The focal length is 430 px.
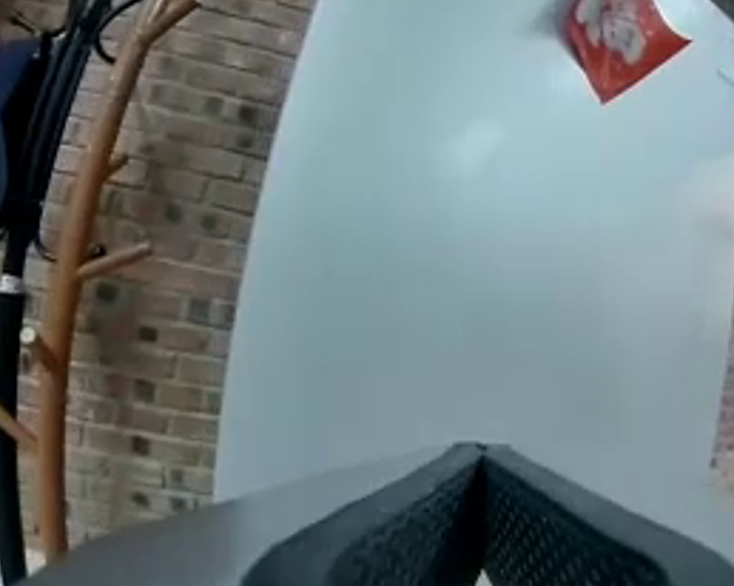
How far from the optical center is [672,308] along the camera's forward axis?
0.362 meters

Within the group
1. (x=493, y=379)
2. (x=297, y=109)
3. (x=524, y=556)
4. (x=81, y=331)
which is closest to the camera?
(x=524, y=556)

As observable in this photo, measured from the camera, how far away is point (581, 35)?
0.304 meters

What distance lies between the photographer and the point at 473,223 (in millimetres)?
309

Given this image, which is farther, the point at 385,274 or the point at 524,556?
the point at 385,274

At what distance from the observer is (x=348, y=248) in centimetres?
29.4

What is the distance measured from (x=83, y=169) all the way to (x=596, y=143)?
546 mm

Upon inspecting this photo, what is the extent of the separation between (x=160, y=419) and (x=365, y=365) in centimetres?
73.4

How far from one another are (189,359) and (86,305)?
229 millimetres

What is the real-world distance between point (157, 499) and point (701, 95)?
1.165 meters

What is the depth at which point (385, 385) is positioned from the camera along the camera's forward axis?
30.5 cm

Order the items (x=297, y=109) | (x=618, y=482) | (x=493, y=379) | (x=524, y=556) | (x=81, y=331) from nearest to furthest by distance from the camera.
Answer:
(x=524, y=556) → (x=297, y=109) → (x=493, y=379) → (x=618, y=482) → (x=81, y=331)

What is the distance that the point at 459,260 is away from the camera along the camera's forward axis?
0.309 metres

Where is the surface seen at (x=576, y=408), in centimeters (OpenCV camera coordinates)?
(17.5, 10.4, 34.1)

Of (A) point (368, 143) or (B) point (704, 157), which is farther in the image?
(B) point (704, 157)

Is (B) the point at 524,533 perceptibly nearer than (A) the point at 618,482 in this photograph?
Yes

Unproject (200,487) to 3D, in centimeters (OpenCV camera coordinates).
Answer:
(-35.6, 40.7, 89.0)

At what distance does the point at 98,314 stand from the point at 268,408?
0.717 meters

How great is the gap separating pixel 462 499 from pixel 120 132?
3.147 feet

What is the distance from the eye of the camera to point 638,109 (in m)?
0.335

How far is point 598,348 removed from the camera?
34.3cm

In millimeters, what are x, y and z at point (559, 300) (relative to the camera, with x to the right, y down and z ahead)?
(155, 8, 330)

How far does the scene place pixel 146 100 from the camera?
819 millimetres
